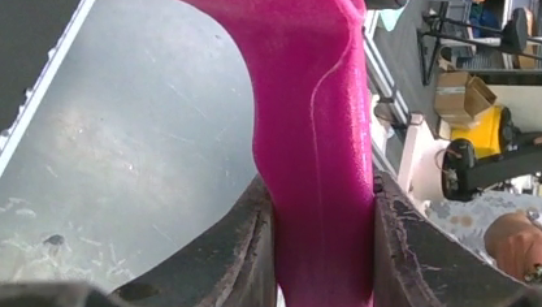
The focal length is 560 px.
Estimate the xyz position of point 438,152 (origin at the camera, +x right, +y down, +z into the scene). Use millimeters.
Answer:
(301, -1, 977)

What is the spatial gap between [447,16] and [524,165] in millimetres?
3394

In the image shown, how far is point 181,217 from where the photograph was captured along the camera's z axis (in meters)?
0.517

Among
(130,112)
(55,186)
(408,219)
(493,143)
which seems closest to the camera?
(408,219)

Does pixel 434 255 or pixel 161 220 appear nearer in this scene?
pixel 434 255

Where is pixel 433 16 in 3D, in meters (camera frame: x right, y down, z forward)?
(1.269, -1.070, 4.186)

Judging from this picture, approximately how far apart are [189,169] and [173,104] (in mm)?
63

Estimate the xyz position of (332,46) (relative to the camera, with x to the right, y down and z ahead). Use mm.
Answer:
(11, -19, 99)

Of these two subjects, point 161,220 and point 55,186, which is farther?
point 161,220

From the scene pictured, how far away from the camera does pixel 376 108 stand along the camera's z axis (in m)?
0.895

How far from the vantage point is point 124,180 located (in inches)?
17.94

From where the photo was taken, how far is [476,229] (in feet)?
3.333

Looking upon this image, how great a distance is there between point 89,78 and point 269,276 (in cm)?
34.6

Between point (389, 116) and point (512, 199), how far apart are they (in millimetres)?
339

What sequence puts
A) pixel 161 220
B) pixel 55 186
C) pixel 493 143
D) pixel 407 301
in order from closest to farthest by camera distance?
1. pixel 407 301
2. pixel 55 186
3. pixel 161 220
4. pixel 493 143

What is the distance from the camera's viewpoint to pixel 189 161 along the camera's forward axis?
1.709 ft

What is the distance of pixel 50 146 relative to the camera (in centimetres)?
39.7

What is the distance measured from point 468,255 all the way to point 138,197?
408 millimetres

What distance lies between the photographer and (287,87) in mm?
105

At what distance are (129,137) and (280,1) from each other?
14.95 inches

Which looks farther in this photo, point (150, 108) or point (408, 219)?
point (150, 108)

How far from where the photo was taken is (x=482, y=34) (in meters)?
4.064

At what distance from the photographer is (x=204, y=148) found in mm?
539
